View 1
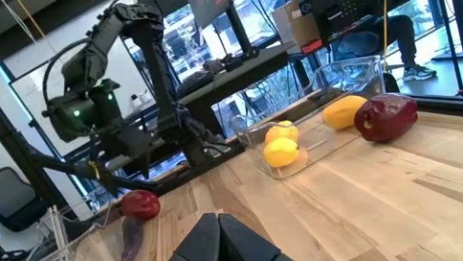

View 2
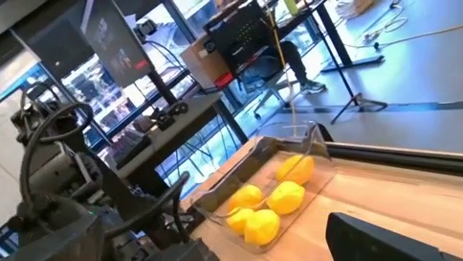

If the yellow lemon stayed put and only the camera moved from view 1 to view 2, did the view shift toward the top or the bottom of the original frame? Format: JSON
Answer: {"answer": "the top"}
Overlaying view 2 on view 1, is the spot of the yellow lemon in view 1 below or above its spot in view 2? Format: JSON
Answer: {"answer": "above"}
